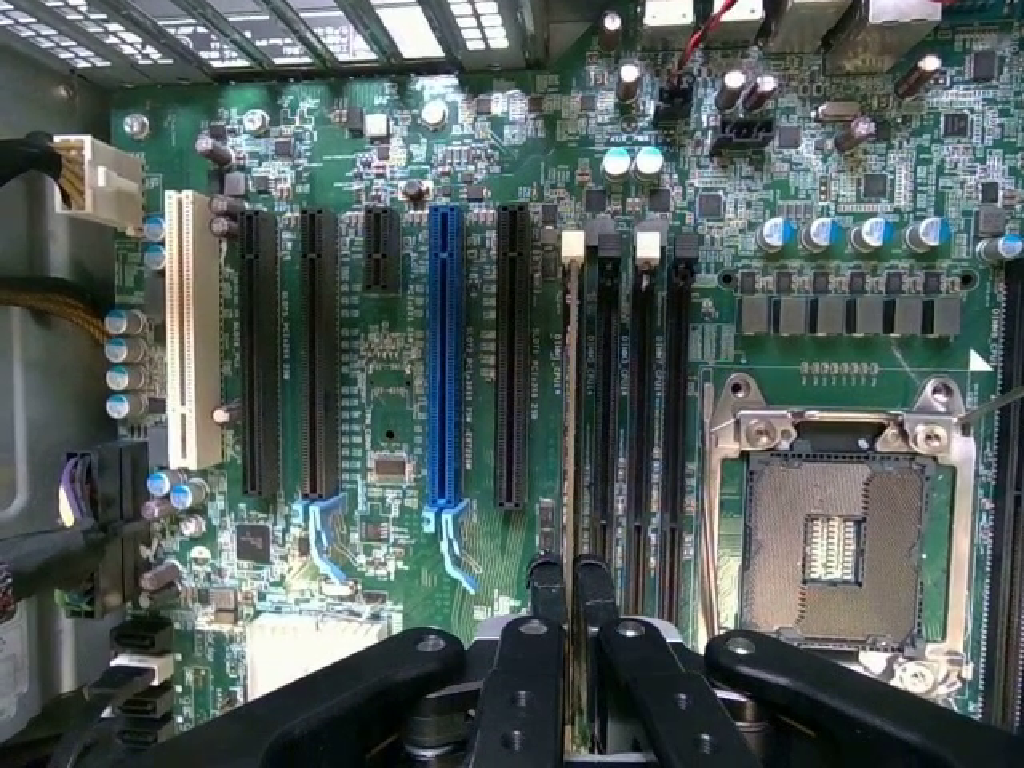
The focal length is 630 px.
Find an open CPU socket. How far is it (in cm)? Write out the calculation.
Location: (831, 544)
Edge pixels: (703, 530), (970, 536)
Span in the image = √((970 − 703)² + (536 − 530)²) = 267 px
Real span ≈ 7.6 cm
Distance from the camera = focal length × real span ÷ span in the image = 630 × 7.6 ÷ 267 = 17.9 cm
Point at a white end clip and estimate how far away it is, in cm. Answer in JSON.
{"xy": [572, 245], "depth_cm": 17.3}
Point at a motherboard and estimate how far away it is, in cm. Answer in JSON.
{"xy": [383, 450], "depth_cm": 20.2}
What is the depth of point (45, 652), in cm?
19.9
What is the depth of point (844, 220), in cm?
18.0
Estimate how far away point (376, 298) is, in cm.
19.9
